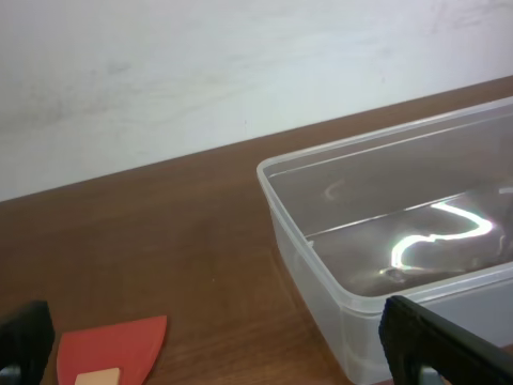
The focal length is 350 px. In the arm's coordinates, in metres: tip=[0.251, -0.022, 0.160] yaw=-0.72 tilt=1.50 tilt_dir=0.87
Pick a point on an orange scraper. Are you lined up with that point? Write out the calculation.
Orange scraper: at (122, 347)
Spot straight below the gripper: below the picture
Offset right in the picture ≈ -0.113 m
Offset up in the picture ≈ 0.120 m
Picture right, in the arm's axes = (cos(yaw), sin(yaw)) = (cos(-0.72), sin(-0.72)) = (0.752, -0.659)
Picture up, in the arm's axes = (-sin(yaw), cos(yaw)) = (0.659, 0.752)
Move = offset right × picture right + offset up × picture up = -0.113 × (0.752, -0.659) + 0.120 × (0.659, 0.752) = (-0.006, 0.165) m
Goal = tip + move = (0.251, -0.022) + (-0.006, 0.165) = (0.245, 0.143) m
Distance to move = √((-0.006)² + 0.165²) = 0.165 m
Lined up (within 0.02 m)? 0.165 ≥ 0.02, so no
